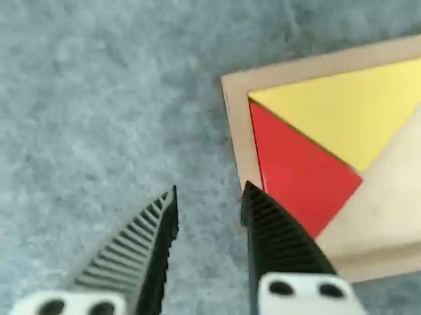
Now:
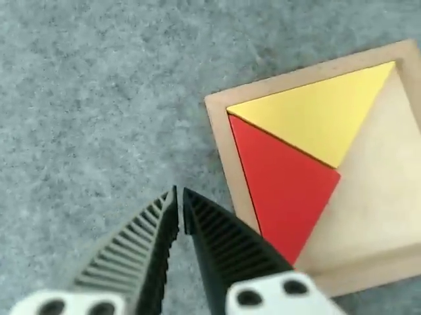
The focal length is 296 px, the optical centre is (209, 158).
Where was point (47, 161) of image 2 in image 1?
[26, 139]
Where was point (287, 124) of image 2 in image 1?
[316, 118]
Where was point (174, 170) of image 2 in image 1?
[179, 157]
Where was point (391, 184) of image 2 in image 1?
[409, 187]
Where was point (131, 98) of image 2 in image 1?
[127, 65]
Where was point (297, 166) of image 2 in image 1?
[318, 167]
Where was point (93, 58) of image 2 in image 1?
[73, 4]
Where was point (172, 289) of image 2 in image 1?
[174, 273]
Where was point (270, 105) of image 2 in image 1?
[299, 93]
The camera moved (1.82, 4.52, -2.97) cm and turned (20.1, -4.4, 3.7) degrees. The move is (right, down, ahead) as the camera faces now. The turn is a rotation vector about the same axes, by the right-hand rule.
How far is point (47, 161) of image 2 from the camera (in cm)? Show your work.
Same point in image 1: (26, 139)
Lens distortion: small
Without the rotation = (26, 139) rotated by (-20.1, 4.4, -3.7) degrees = (51, 255)
Disparity in y = 255 - 161 = 94 px
Pixels from centre = 255 - 158 = 97 px
Depth = (focal length * move down - pixels from centre * move ahead) / disparity = (296 * 4.52 - 97 * (-2.97)) / 94 = (1337.92 - (-288.09)) / 94 = 1626.01 / 94 = 17.3 cm
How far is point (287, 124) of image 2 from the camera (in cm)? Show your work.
Same point in image 1: (316, 118)
Lens distortion: small
Without the rotation = (316, 118) rotated by (-20.1, 4.4, -3.7) degrees = (344, 215)
Disparity in y = 215 - 124 = 91 px
Pixels from centre = 215 - 158 = 57 px
Depth = (focal length * move down - pixels from centre * move ahead) / disparity = (296 * 4.52 - 57 * (-2.97)) / 91 = (1337.92 - (-169.29)) / 91 = 1507.21 / 91 = 16.6 cm
